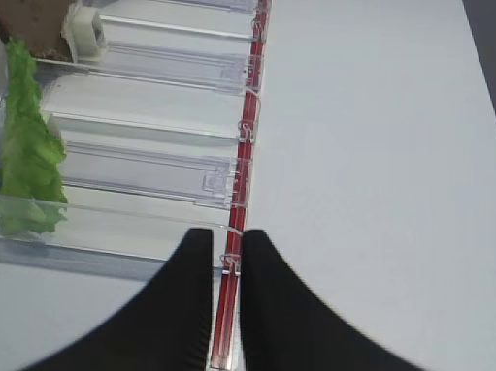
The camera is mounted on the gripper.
### pointing line of jaws within 1.4 inches of the red strip @ x=245, y=146
Write 1 for yes and 0 for no.
0

